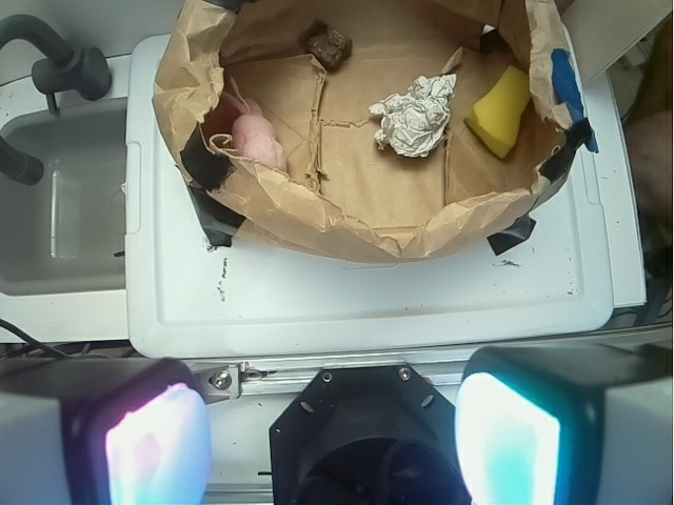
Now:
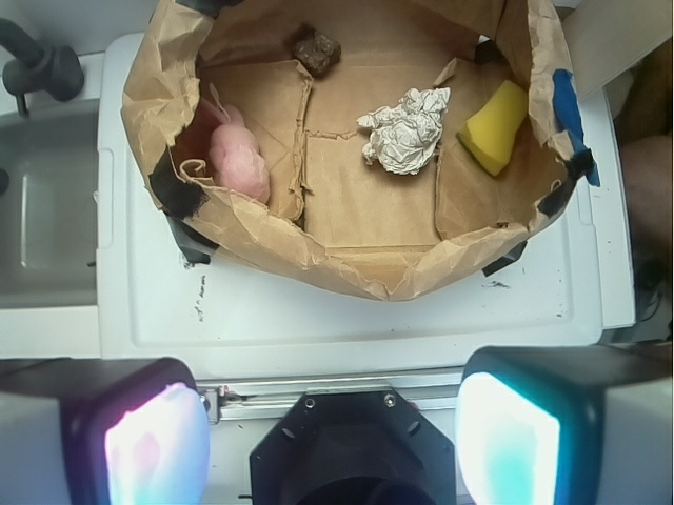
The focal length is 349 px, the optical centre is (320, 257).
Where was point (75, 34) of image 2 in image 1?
[102, 36]
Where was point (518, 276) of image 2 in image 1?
[528, 255]
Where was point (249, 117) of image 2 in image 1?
[267, 109]
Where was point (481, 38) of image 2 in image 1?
[486, 28]
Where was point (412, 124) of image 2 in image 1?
[420, 108]
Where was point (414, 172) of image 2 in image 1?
[424, 154]
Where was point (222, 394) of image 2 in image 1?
[243, 369]
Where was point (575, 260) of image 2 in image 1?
[584, 239]
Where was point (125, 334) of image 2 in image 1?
[152, 314]
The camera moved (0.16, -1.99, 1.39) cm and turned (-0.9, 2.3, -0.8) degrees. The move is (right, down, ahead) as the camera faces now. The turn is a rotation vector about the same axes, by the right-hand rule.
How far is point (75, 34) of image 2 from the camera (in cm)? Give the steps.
Match in image 1: (102, 36)
Lens distortion: too large to triangulate
Estimated depth ~ 27.8 cm
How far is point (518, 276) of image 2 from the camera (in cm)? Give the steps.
Match in image 1: (528, 255)
Lens distortion: small
Without the rotation = (528, 255) rotated by (0.9, -2.3, 0.8) degrees = (510, 252)
Parallax in y = 252 - 276 = -24 px
Pixels from centre = 252 - 257 = -5 px
Depth = (focal length * move down - pixels from centre * move ahead) / parallax = (349 * (-1.99) - (-5) * 1.39) / (-24) = (-694.51 - (-6.95)) / (-24) = -687.56 / (-24) = 28.6 cm
